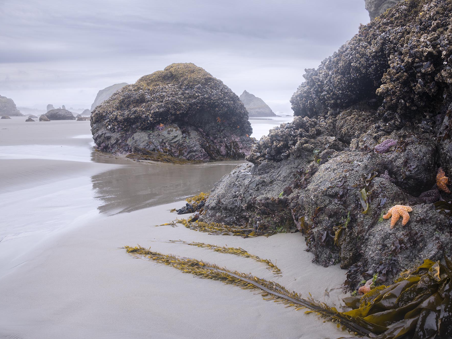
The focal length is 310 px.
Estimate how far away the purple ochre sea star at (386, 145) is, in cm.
336.1
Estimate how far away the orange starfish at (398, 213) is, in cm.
262.3
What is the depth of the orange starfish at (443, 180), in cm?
294.7
